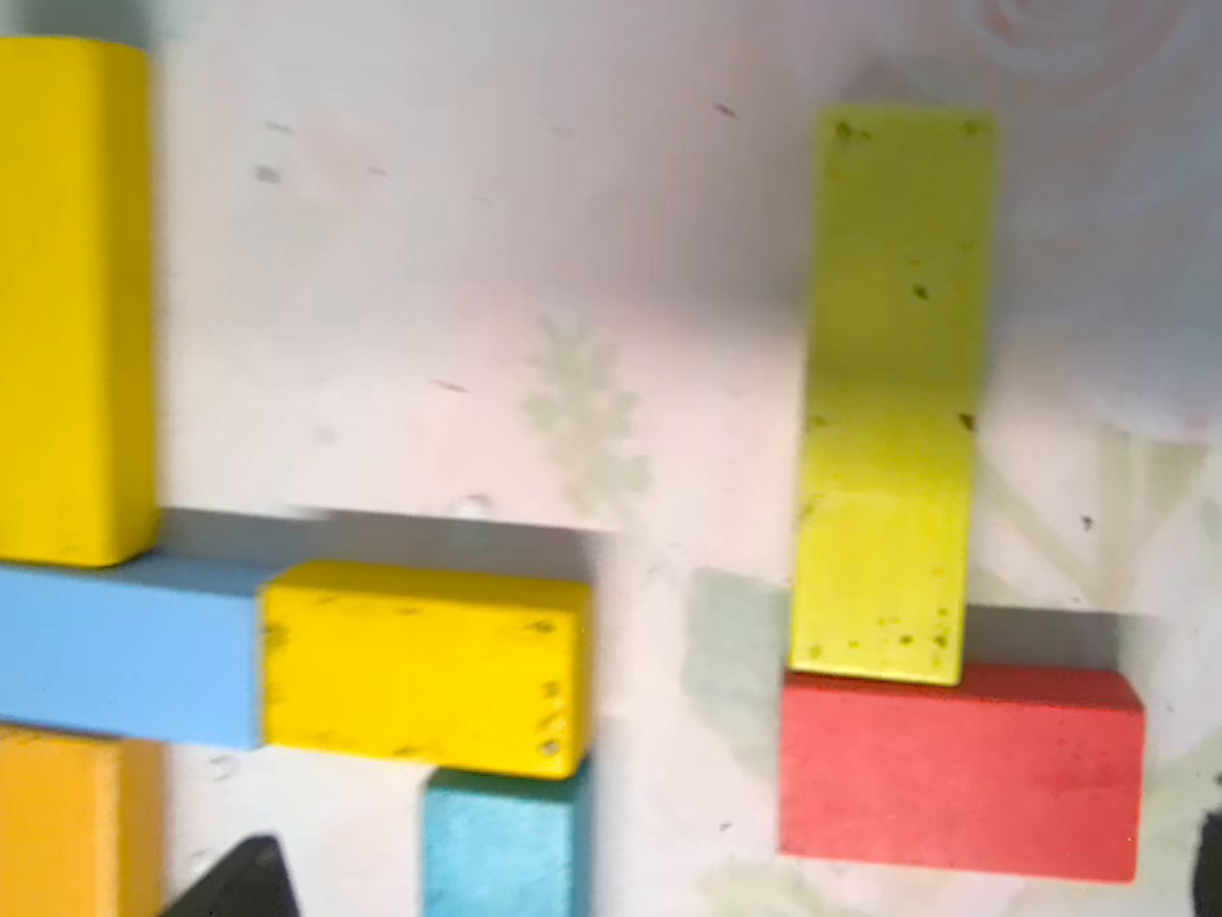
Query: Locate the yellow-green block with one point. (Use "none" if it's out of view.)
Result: (894, 401)
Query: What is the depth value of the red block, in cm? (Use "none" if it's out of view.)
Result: 15.4 centimeters
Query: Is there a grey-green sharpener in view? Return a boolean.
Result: false
